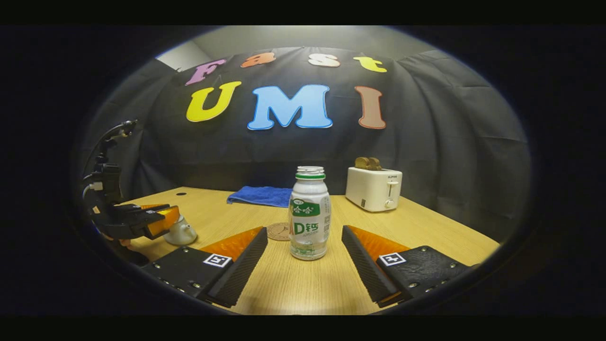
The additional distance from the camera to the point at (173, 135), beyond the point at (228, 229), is 31.2 cm.
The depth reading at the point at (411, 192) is 64.8 cm.
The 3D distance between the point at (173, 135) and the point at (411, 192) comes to 135.2 cm.
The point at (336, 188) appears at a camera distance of 69.2 cm.
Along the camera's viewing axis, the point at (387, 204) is 40.5 cm out.
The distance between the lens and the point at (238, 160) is 69.5 cm.
